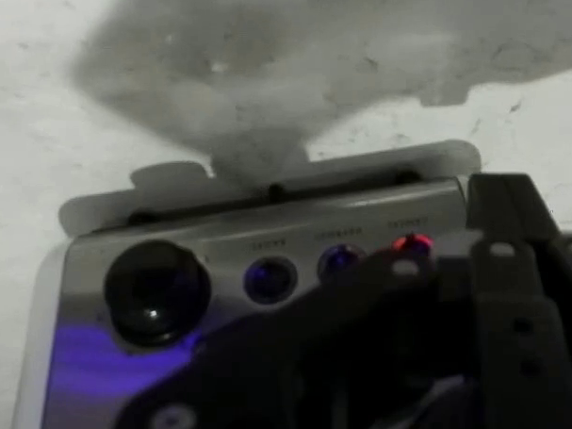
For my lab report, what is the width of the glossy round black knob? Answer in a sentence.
The span of the glossy round black knob from edge to edge is 29 millimetres.
